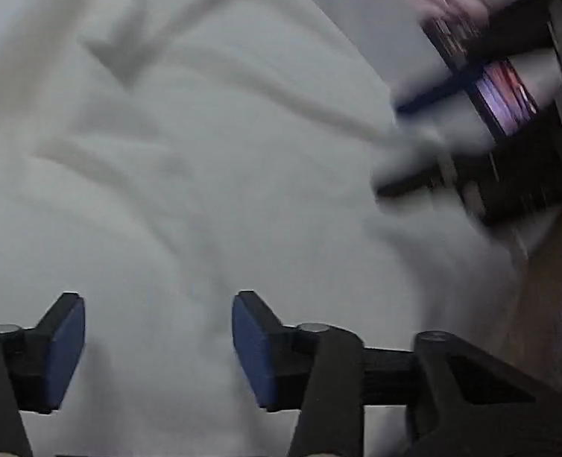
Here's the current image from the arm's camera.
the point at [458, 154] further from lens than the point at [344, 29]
Nope.

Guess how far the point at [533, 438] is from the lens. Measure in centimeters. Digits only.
7.0

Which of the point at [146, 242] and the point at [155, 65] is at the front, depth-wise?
point at [146, 242]

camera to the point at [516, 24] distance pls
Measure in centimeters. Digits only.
22.6

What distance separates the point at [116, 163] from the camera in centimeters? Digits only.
24.5

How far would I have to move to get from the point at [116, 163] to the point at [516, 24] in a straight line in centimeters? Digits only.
19.5

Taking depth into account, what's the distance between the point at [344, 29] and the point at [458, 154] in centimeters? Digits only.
16.9

